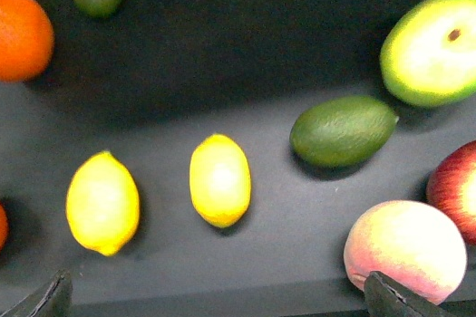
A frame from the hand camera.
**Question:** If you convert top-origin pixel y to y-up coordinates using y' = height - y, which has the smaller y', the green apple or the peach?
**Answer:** the peach

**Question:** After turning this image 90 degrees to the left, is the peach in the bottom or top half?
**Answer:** top

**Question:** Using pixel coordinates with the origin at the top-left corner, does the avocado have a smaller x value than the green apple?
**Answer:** yes

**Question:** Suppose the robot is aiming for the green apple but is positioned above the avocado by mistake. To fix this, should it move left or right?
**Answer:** right

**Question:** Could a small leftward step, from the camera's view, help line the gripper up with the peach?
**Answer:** no

